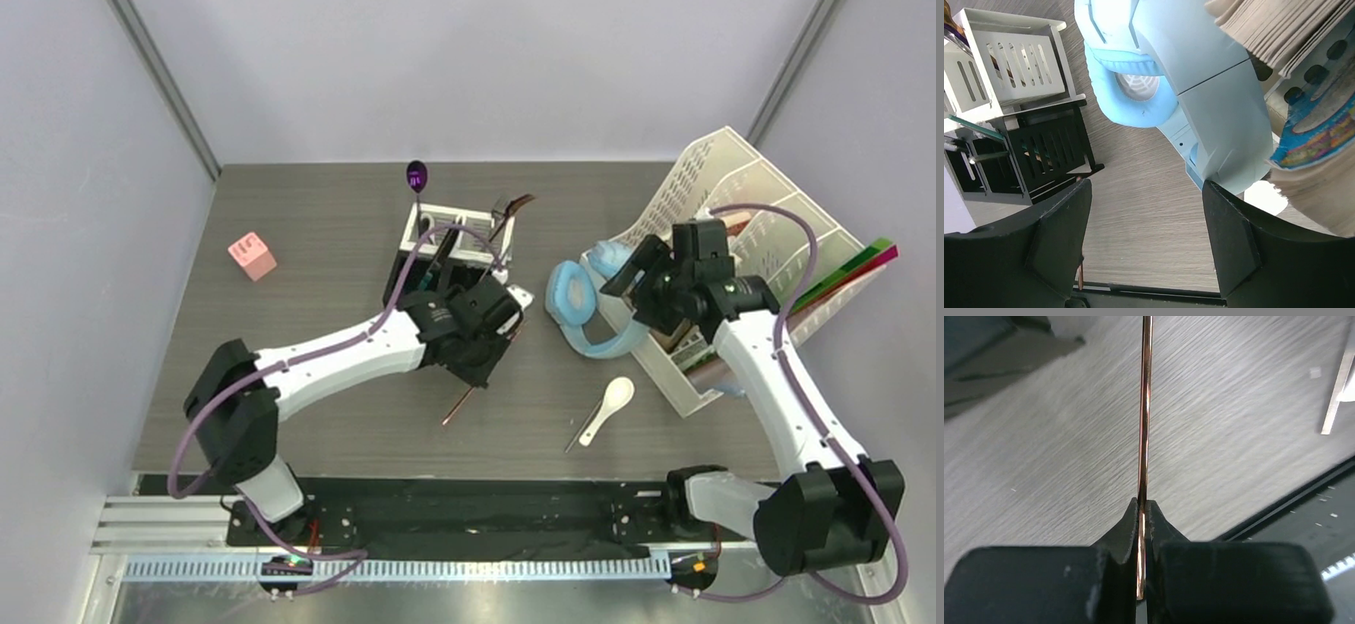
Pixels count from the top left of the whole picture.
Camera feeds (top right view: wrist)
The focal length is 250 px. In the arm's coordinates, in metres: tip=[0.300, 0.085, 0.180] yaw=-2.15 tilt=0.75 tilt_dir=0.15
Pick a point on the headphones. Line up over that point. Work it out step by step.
Headphones: at (1169, 70)
Where the gripper would land: (1225, 128)
Gap right in the picture: about 0.013 m (as if seen from straight overhead; perspective puts the point's pixel left of the landing spot)
Gap up in the picture: about 0.065 m
Picture right, in the arm's axes = (cos(yaw), sin(yaw)) = (cos(-2.15), sin(-2.15)) = (-0.547, -0.837)
Picture up, in the arm's axes = (-sin(yaw), cos(yaw)) = (0.837, -0.547)
Move = gap right * picture right + gap up * picture up = 0.013 * (-0.547, -0.837) + 0.065 * (0.837, -0.547) = (0.047, -0.046) m
New position = tip + move = (0.300, 0.085) + (0.047, -0.046) = (0.347, 0.039) m
Length of the move = sqrt(0.047^2 + (-0.046)^2) = 0.066 m
Lined up before moving (within 0.02 m)? 0.066 >= 0.02, so no
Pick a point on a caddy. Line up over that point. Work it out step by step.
Caddy: at (1040, 154)
Where the gripper would land: (1225, 128)
Gap right in the picture: about -0.187 m
Gap up in the picture: about -0.035 m
Picture right, in the arm's axes = (cos(yaw), sin(yaw)) = (cos(-2.15), sin(-2.15)) = (-0.547, -0.837)
Picture up, in the arm's axes = (-sin(yaw), cos(yaw)) = (0.837, -0.547)
Move = gap right * picture right + gap up * picture up = -0.187 * (-0.547, -0.837) + (-0.035) * (0.837, -0.547) = (0.073, 0.176) m
New position = tip + move = (0.300, 0.085) + (0.073, 0.176) = (0.373, 0.261) m
Length of the move = sqrt(0.073^2 + 0.176^2) = 0.191 m
Lined up before moving (within 0.02 m)? 0.191 >= 0.02, so no
